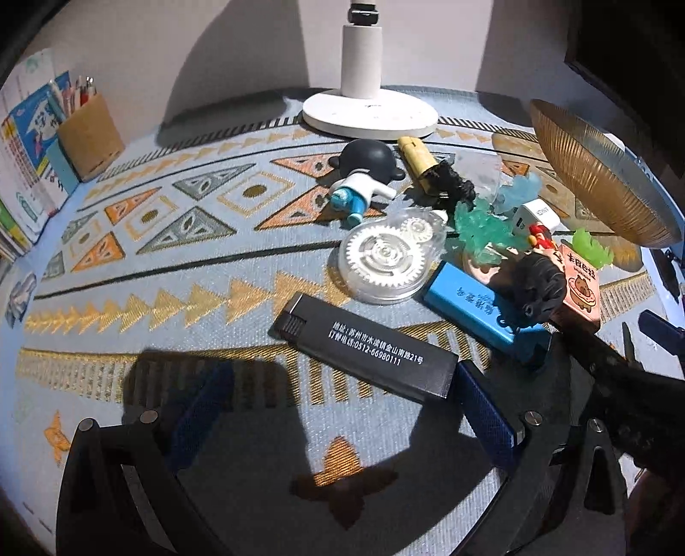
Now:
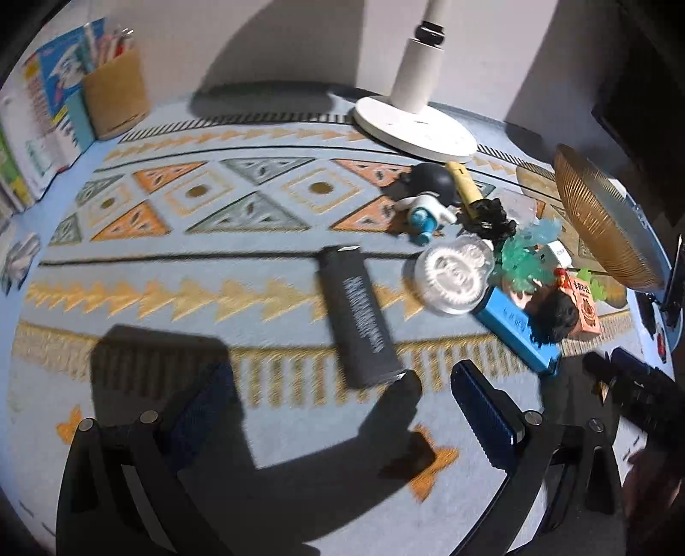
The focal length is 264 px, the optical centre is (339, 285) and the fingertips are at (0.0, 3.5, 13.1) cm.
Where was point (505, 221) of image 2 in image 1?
[459, 184]
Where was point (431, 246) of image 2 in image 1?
[359, 227]
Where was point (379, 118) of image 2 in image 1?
[325, 110]
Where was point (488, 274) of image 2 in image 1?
[437, 249]
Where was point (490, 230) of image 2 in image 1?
[447, 199]
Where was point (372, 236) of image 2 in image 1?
[299, 229]
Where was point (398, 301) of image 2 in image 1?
[320, 293]
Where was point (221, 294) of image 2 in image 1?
[155, 305]
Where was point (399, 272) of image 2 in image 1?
[323, 262]
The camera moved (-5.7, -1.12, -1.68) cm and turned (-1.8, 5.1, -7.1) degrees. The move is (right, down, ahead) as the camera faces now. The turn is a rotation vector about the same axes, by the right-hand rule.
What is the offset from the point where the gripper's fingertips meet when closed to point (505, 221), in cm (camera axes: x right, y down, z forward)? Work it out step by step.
Match in image 1: (459, 184)
Lens distortion: too large to triangulate
Depth ≈ 17.3 cm
Right of the camera ≈ 13.0 cm
Down from the camera ≈ -5.0 cm
From the fingertips = (right, down, depth) - fingertips = (13.0, -5.0, 17.3) - (0.0, 3.5, 13.1) = (13.0, -8.5, 4.2) cm
Would closing now pinch that exact spot? no
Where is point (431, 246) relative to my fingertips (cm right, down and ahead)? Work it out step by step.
Match in image 1: (359, 227)
Lens distortion: small
With the camera's turn undone = (359, 227) rotated by (1.8, -5.1, 7.1) degrees = (343, 220)
Parallax in x = 343 - 431 = -88 px
Pixels from centre = 343 - 339 = 4 px
Depth = (focal length * move right - pixels from centre * move ahead) / parallax = (264 * (-5.7) - 4 * (-1.68)) / (-88) = (-1504.8 - (-6.72)) / (-88) = -1498.08 / (-88) = 17.0 cm
Right of the camera ≈ 6.2 cm
Down from the camera ≈ -2.6 cm
From the fingertips = (right, down, depth) - fingertips = (6.2, -2.6, 17.0) - (0.0, 3.5, 13.1) = (6.2, -6.1, 3.9) cm
Would closing now pinch that exact spot? no
